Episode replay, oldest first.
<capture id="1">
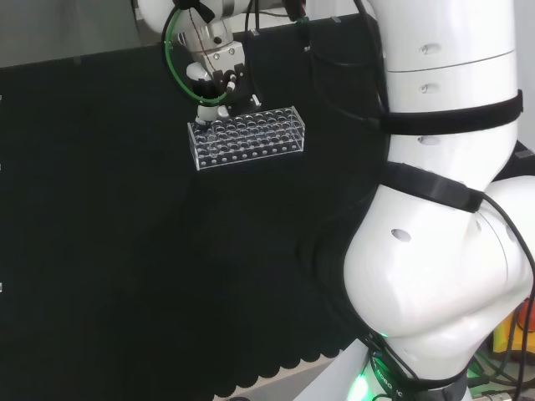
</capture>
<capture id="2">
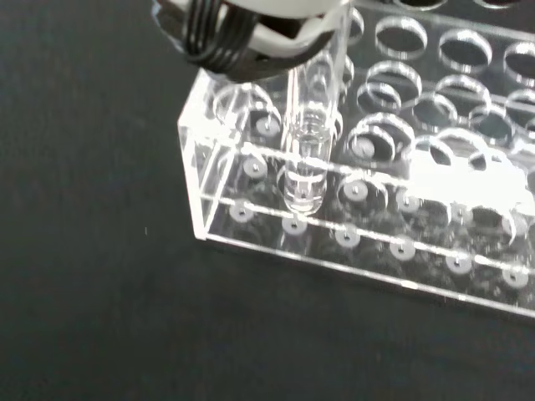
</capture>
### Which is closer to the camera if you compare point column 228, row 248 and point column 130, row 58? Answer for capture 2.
Going with point column 228, row 248.

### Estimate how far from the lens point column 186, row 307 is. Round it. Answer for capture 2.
Roughly 8 inches from the viewpoint.

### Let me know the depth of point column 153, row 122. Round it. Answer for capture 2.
10 inches, roughly.

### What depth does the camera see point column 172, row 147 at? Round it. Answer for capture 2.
The camera is 10 inches from point column 172, row 147.

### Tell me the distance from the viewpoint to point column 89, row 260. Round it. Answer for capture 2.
Estimated at 9 inches.

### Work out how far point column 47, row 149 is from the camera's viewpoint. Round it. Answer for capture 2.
Around 10 inches.

